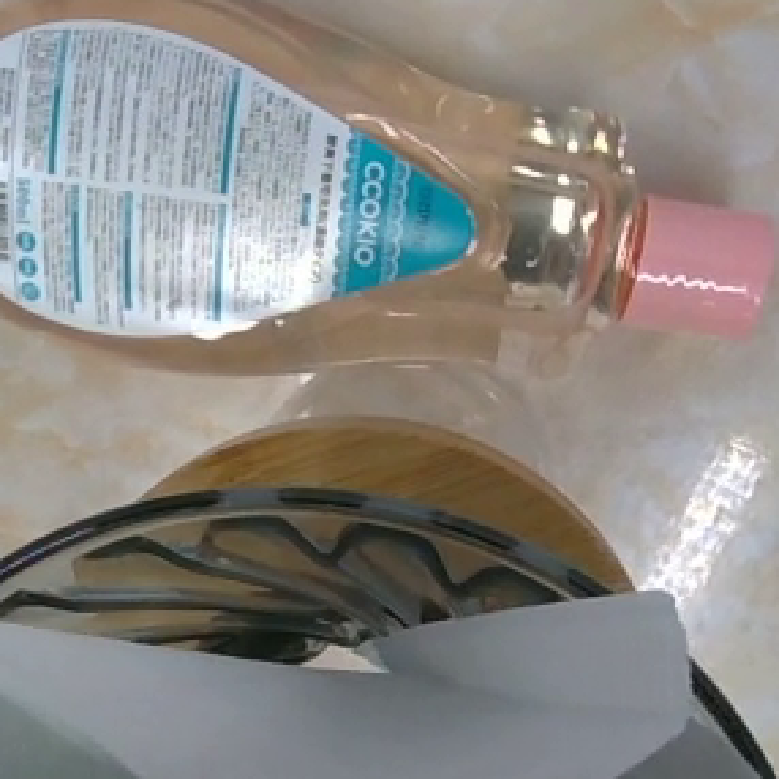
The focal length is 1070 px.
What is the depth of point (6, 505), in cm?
31.9
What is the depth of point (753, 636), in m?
0.31
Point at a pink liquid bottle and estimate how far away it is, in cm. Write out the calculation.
Pixel: (235, 175)
Opposite edges: (275, 372), (377, 50)
Size in the image = sqrt((377 - 275)^2 + (372 - 50)^2) = 338 px
Real size: about 7.7 cm
Depth = focal length * real size / size in the image = 1070 * 7.7 / 338 = 24.4 cm
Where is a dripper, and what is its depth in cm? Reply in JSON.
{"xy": [290, 557], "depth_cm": 10.5}
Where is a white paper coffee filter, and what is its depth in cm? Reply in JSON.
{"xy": [317, 734], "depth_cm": 10.1}
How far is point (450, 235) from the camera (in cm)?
23.5
